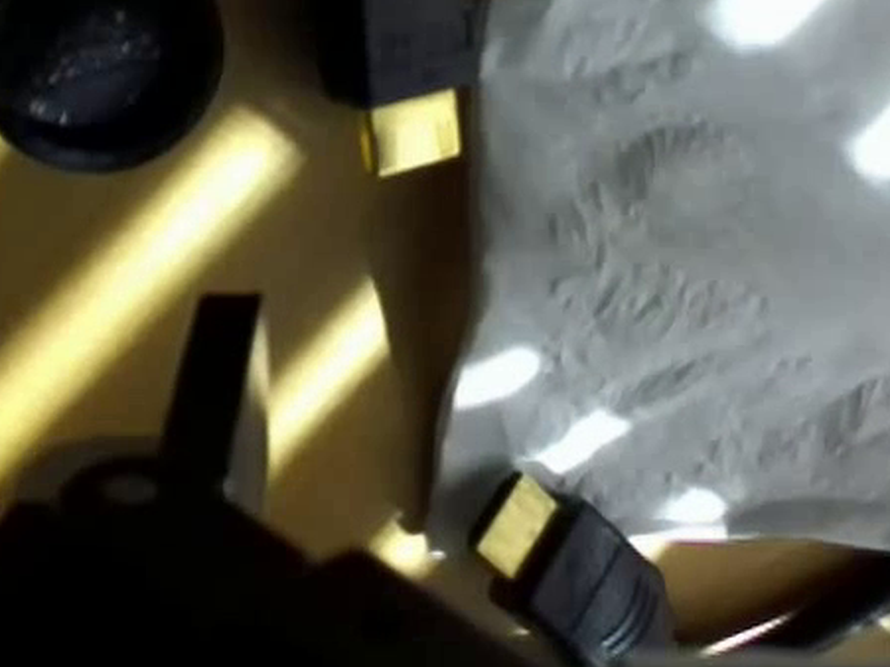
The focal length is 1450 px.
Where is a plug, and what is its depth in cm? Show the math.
Pixel: (393, 10)
Edges: (314, 16), (476, 7)
Size in the image = √((476 − 314)² + (16 − 7)²) = 162 px
Actual size ≈ 2.0 cm
Depth = focal length × actual size / size in the image = 1450 × 2.0 / 162 = 17.9 cm
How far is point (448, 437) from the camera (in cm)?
21.0
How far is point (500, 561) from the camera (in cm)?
21.1
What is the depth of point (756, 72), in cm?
20.5
